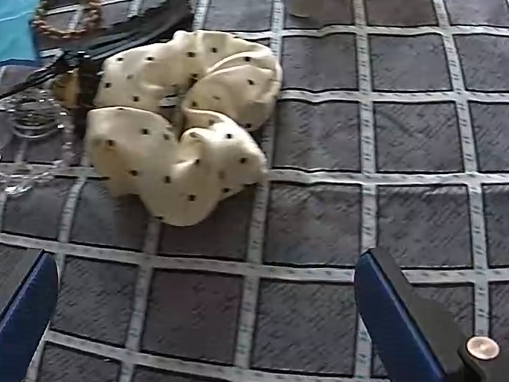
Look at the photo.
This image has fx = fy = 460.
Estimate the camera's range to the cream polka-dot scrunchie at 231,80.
Close to 18.4 centimeters.
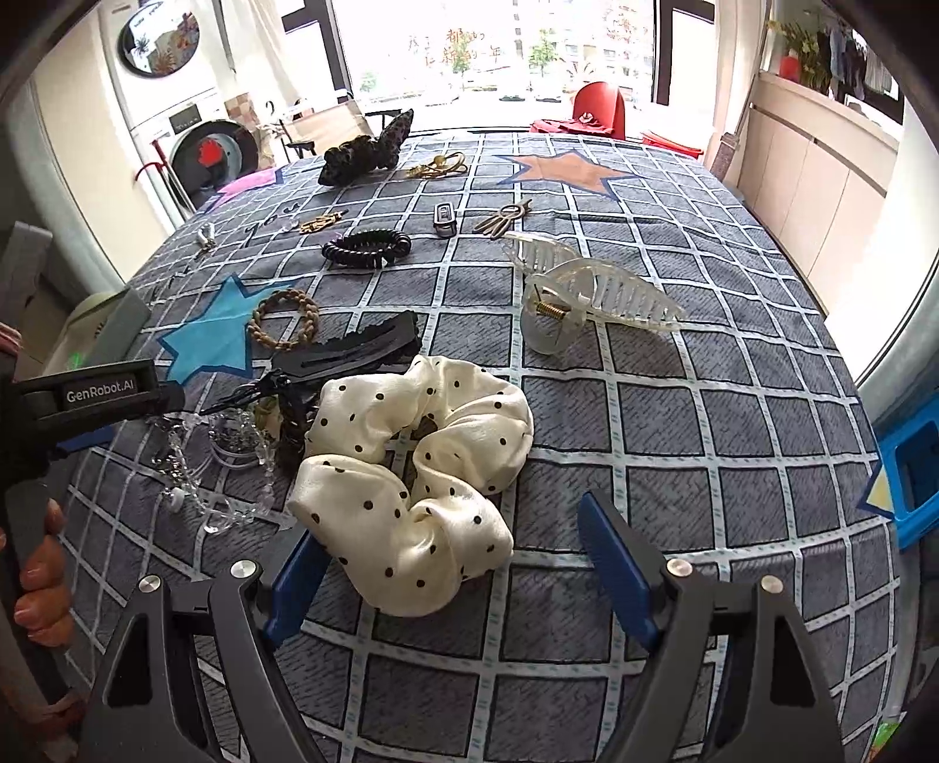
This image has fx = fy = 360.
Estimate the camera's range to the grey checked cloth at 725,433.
Close to 12.7 centimeters.
